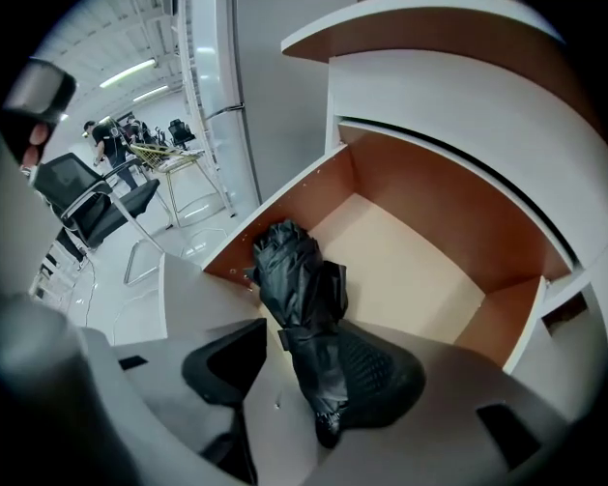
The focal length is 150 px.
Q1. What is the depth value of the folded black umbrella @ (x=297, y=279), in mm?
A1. 147 mm

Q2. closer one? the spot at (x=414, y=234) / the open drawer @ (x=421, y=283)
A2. the open drawer @ (x=421, y=283)

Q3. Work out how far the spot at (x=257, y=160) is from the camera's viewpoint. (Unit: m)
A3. 0.440 m

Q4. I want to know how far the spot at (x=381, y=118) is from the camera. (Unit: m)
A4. 0.110 m

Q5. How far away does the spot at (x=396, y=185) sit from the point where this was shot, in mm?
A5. 164 mm

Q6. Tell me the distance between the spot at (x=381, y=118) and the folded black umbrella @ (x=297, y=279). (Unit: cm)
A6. 18.5 cm

